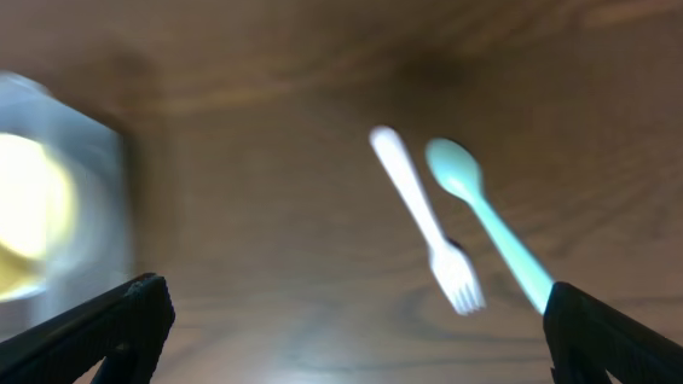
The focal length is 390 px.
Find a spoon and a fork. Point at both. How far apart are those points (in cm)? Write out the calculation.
Spoon: at (453, 164), depth ≈ 31.0 cm
Fork: at (453, 271), depth ≈ 30.0 cm
Gap in the image plane ≈ 8.1 cm
Depth gap = 31.0 − 30.0 = 1.0 cm
Total distance = √(gap in the image plane² + depth gap²) = √(8.1² + 1.0²) = 8.2 cm
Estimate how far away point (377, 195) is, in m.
0.319
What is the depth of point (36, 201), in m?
0.297
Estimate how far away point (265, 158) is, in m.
0.333
